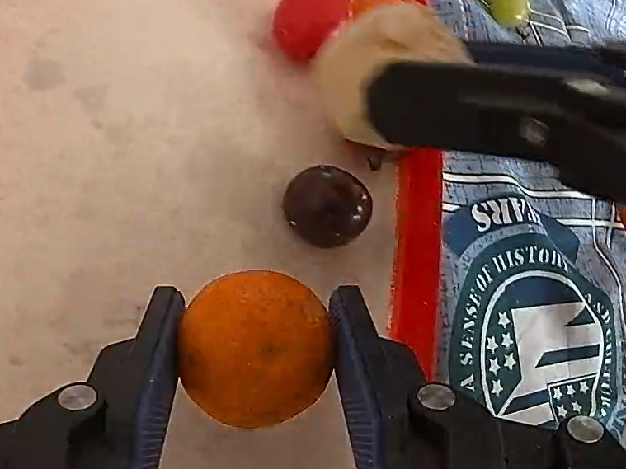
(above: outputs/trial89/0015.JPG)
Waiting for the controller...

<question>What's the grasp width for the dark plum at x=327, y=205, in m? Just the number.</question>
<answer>0.028</answer>
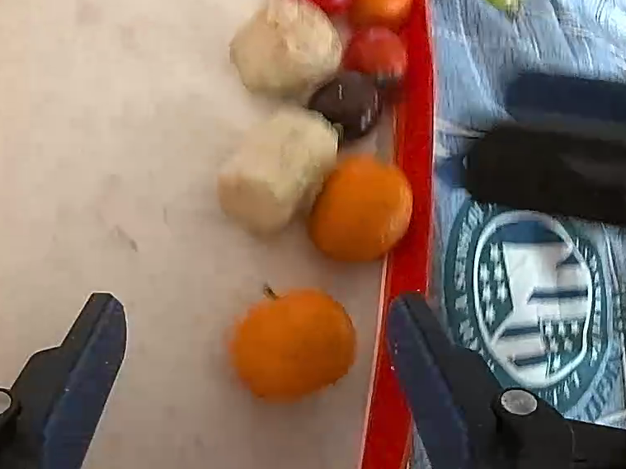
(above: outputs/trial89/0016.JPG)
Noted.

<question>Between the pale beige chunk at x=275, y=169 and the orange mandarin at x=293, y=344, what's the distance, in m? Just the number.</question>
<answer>0.056</answer>
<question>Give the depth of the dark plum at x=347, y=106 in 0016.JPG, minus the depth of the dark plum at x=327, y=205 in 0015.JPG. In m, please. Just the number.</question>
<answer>0.031</answer>
